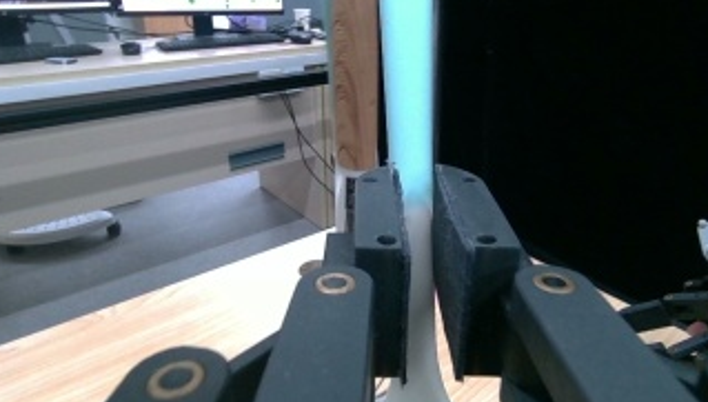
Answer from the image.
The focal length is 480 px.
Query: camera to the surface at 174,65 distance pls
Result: 143.0 cm
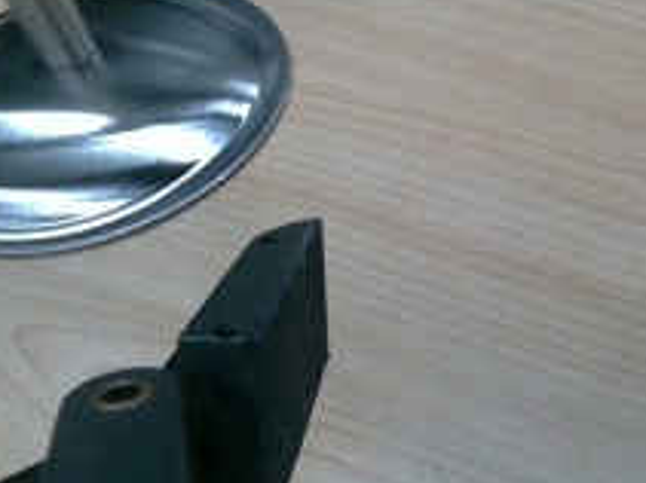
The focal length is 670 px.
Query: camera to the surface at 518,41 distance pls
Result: 24.8 cm
